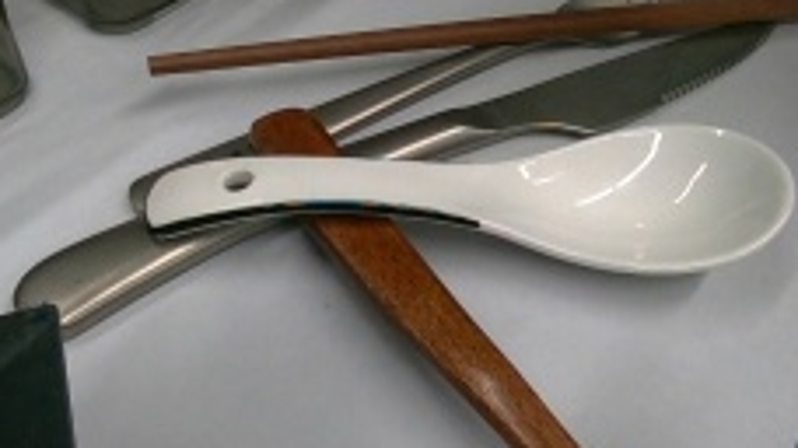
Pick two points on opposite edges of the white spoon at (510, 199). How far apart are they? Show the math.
Real span ≈ 13.2 cm
Edge pixels: (148, 199), (792, 199)
Apparent span = 792 - 148 = 644 px
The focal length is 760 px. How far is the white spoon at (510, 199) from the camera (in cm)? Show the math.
Depth = focal length · real span / apparent span = 760 · 13.2 / 644 = 15.6 cm
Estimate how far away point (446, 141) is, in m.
0.18
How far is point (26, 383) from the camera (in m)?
0.08
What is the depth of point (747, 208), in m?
0.16
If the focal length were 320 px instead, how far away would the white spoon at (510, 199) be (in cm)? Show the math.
Depth = focal length · real span / apparent span = 320 · 13.2 / 644 = 6.6 cm
